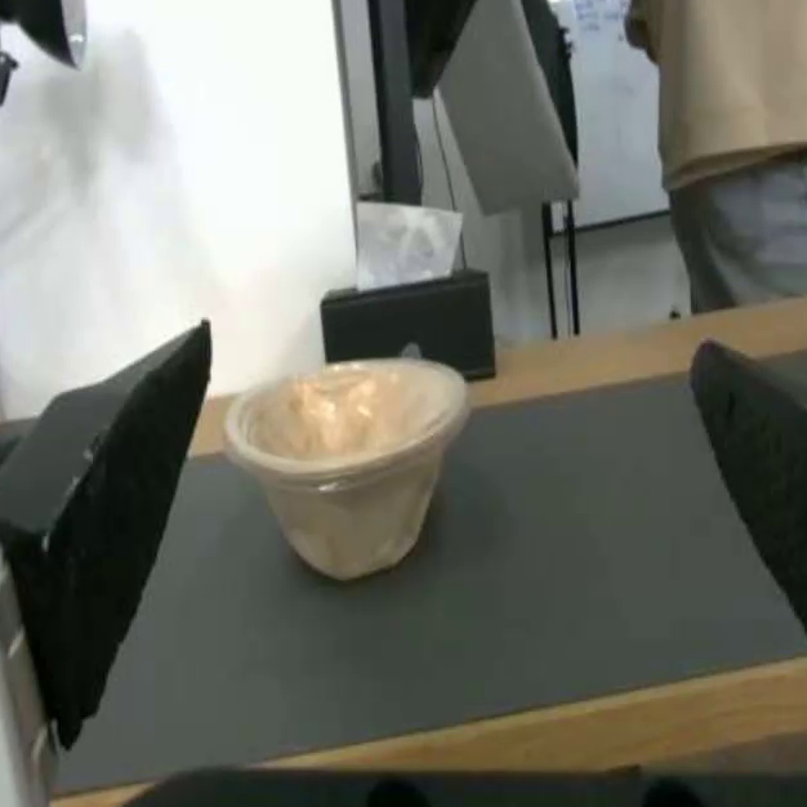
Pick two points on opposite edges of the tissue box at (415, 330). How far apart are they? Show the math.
Actual size ≈ 19.6 cm
Opposite edges: (324, 339), (491, 323)
Size in the image = √((491 - 324)² + (339 - 323)²) = 168 px
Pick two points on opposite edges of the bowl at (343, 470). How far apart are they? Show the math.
Actual size ≈ 10.7 cm
Opposite edges: (265, 494), (455, 437)
Size in the image = √((455 - 265)² + (494 - 437)²) = 198 px
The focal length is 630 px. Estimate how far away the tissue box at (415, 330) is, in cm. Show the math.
Depth = focal length · actual size / size in the image = 630 · 19.6 / 168 = 73.5 cm
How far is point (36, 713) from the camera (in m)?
0.078
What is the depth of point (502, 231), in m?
3.002
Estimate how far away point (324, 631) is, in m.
0.327
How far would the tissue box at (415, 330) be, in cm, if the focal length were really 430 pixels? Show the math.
Depth = focal length · actual size / size in the image = 430 · 19.6 / 168 = 50.2 cm
